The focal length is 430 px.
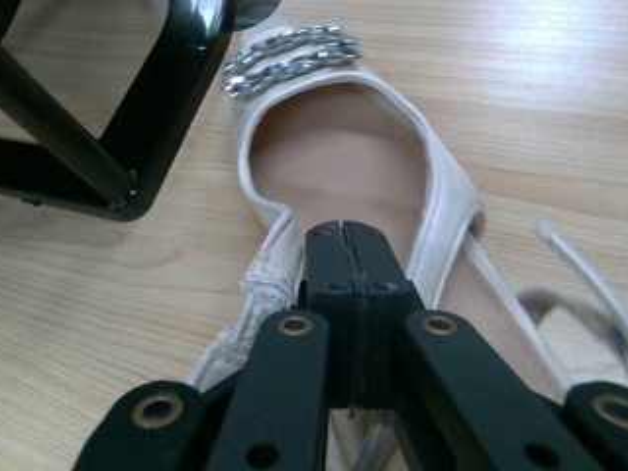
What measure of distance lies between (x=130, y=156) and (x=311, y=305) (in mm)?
165

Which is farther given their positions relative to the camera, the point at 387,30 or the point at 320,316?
the point at 387,30

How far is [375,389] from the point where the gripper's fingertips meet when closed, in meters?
0.039

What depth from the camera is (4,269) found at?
0.690 ft

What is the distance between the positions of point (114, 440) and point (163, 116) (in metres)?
0.193

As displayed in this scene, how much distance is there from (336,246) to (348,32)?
176 millimetres

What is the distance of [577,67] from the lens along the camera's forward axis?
19.5cm

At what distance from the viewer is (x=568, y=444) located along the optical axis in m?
0.048

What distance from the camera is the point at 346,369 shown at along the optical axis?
81mm

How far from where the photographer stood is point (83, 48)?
0.902 ft

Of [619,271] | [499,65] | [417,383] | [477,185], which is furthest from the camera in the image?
[499,65]

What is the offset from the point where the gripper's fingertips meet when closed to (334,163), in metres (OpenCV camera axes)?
(0.002, -0.038, 0.076)

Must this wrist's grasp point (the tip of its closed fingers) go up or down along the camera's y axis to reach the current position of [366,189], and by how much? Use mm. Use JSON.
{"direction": "up", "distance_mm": 26}

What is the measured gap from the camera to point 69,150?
0.550 ft

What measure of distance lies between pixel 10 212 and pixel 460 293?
0.755ft

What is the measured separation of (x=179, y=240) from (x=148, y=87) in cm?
9.2

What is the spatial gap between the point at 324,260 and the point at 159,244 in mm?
130

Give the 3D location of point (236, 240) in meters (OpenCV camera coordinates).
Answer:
(-0.035, 0.002, 0.191)

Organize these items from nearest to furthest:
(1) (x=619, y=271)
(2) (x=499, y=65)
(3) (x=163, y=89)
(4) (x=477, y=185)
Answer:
(1) (x=619, y=271)
(4) (x=477, y=185)
(2) (x=499, y=65)
(3) (x=163, y=89)

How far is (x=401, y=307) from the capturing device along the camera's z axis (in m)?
0.079

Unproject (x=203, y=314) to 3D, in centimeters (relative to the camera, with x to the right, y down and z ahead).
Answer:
(-4.7, 3.4, 17.9)

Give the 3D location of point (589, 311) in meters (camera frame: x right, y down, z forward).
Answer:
(0.098, 0.027, 0.152)

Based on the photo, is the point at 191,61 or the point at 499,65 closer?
the point at 499,65

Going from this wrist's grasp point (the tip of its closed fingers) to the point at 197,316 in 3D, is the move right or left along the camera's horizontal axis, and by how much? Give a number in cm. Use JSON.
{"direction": "left", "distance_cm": 5.6}

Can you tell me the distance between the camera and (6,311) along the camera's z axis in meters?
0.199

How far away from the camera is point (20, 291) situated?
20.3 cm
